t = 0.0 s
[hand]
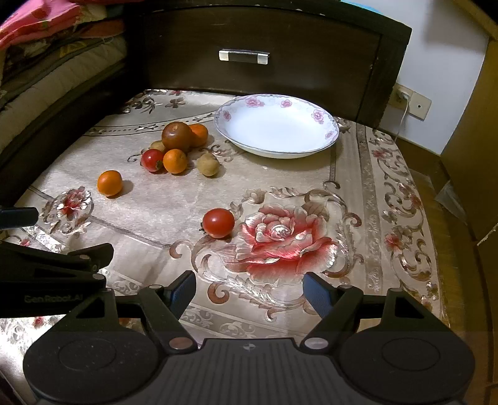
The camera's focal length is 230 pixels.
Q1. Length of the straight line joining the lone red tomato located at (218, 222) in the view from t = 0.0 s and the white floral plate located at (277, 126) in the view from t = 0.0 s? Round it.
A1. Just about 8 inches.

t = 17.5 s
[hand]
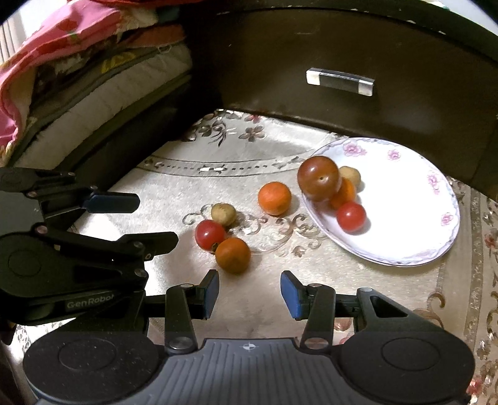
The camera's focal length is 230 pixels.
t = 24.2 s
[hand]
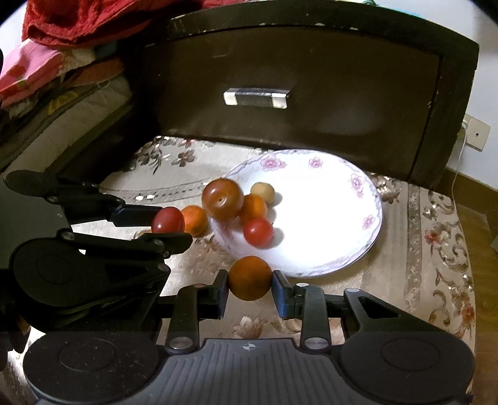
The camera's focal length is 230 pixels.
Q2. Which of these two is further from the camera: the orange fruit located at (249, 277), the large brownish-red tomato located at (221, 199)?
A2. The large brownish-red tomato is further away.

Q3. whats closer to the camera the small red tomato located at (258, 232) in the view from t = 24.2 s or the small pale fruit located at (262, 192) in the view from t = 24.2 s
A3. It looks like the small red tomato is nearer.

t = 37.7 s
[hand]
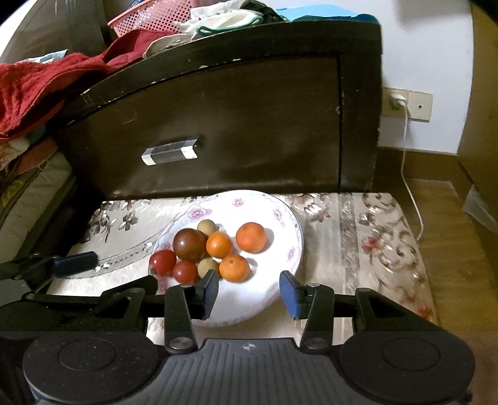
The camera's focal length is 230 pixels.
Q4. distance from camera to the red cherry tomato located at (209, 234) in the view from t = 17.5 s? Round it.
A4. About 8 inches from the camera.

